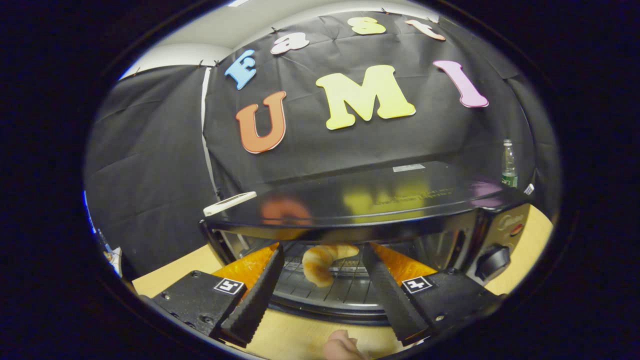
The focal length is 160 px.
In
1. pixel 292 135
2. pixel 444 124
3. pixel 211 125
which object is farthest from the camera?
pixel 211 125

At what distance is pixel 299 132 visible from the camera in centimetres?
60.5

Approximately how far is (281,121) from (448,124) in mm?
664

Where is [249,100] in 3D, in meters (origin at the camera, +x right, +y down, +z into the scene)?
(-0.375, -0.492, 0.678)

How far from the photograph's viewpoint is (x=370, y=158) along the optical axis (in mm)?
530

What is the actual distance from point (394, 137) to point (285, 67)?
65.2 centimetres

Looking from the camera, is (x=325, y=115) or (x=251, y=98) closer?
(x=325, y=115)

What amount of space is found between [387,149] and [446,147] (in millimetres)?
224

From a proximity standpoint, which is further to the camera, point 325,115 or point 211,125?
point 211,125

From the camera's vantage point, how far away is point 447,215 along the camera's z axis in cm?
8.0

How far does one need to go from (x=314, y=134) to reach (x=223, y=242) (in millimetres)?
519

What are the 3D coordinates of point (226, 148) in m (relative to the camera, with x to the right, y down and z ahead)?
(-0.524, -0.218, 0.761)

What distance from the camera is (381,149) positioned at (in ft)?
1.682

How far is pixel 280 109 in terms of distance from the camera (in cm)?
62.1

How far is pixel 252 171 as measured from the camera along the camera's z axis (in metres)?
0.711

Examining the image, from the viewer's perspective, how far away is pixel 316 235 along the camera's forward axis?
0.114 metres

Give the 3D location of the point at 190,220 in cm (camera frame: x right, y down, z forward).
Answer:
(-68.7, 22.4, 61.9)

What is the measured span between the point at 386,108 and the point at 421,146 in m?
0.198

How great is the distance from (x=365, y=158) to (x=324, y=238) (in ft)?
1.553

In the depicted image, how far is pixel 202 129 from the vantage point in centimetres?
80.1

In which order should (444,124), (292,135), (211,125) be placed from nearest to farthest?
(444,124) → (292,135) → (211,125)

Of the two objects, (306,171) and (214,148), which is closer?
(306,171)

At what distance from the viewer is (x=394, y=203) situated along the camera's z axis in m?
0.123
